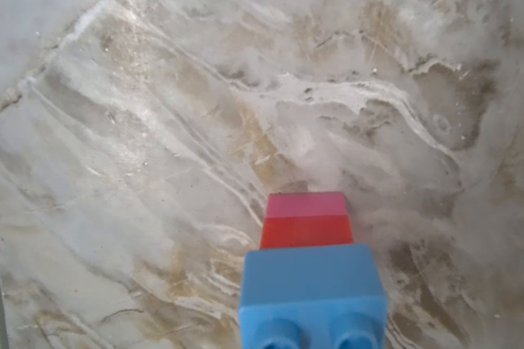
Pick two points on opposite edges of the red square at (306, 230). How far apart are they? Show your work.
Real size ≈ 3.1 cm
Edge pixels: (262, 233), (350, 228)
Size in the image = sqrt((350 - 262)^2 + (233 - 228)^2) = 88 px
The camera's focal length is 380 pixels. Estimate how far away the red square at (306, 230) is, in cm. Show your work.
Distance from the camera = focal length * real size / size in the image = 380 * 3.1 / 88 = 13.4 cm
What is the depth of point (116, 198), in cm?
15.8
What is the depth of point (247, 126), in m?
0.150
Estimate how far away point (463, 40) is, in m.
0.142
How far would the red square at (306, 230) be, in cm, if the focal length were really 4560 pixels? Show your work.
Distance from the camera = focal length * real size / size in the image = 4560 * 3.1 / 88 = 160.6 cm
